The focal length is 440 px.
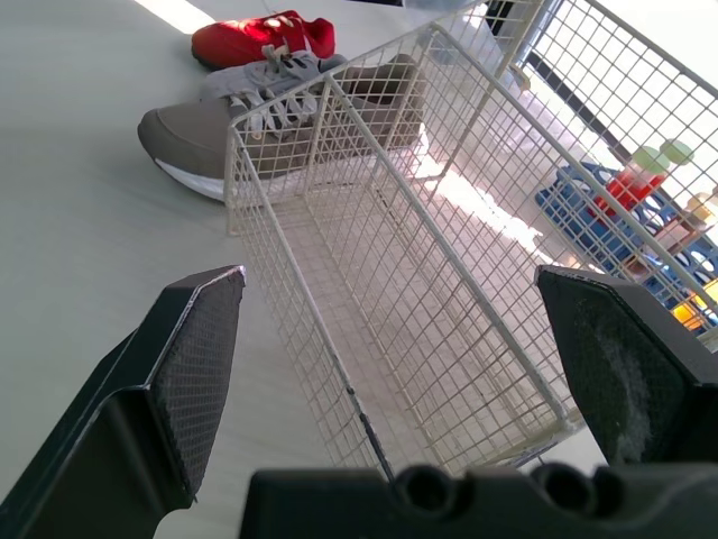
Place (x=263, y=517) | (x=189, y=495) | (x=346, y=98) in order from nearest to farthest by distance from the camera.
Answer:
1. (x=263, y=517)
2. (x=189, y=495)
3. (x=346, y=98)

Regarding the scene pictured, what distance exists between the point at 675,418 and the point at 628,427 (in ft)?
0.034

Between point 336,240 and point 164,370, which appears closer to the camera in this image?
point 164,370

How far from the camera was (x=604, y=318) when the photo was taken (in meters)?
0.075

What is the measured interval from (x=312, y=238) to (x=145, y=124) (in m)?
0.155

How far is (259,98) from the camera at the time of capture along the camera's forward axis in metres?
0.374

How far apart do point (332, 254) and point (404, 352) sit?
0.337 ft

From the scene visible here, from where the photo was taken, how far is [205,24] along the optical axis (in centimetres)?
53.2

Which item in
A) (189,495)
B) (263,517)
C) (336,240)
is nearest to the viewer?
(263,517)

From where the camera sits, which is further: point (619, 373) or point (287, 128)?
point (287, 128)

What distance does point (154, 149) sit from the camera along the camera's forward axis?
0.328 metres

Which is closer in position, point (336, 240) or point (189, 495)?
point (189, 495)

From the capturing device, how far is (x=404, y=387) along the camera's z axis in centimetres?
32.1

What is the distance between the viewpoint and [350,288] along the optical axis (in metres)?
0.361

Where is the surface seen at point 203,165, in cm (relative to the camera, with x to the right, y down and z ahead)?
(-12.0, -7.8, 33.4)

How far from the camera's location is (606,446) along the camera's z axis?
0.248ft

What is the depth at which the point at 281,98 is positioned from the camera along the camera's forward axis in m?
0.301

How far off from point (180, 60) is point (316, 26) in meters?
0.156

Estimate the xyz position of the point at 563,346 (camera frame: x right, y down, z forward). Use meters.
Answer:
(0.042, 0.016, 0.090)

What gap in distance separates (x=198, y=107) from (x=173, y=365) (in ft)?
1.125

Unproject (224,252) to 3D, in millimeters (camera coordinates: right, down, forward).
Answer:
(-106, -12, 342)

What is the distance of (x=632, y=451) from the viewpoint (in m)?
0.069

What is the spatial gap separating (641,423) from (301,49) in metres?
0.463
